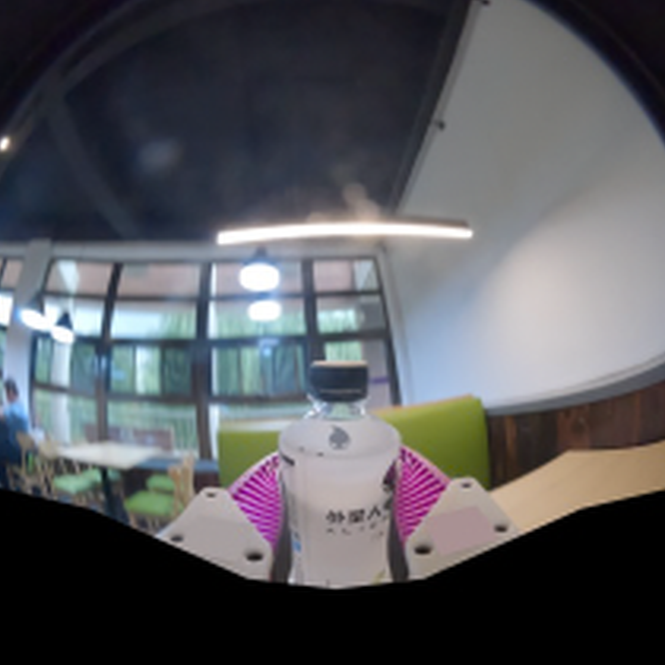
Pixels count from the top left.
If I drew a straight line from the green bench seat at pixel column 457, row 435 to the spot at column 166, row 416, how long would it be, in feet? The estimated distance from the spot at column 166, row 416 to the green bench seat at pixel column 457, row 435 is 9.5 ft.
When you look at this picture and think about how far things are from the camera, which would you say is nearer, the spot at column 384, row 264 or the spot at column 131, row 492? Of the spot at column 131, row 492 and the spot at column 384, row 264, the one nearer the lens is the spot at column 131, row 492.
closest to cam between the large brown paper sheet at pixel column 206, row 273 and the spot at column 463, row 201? I can't find the large brown paper sheet in this picture.
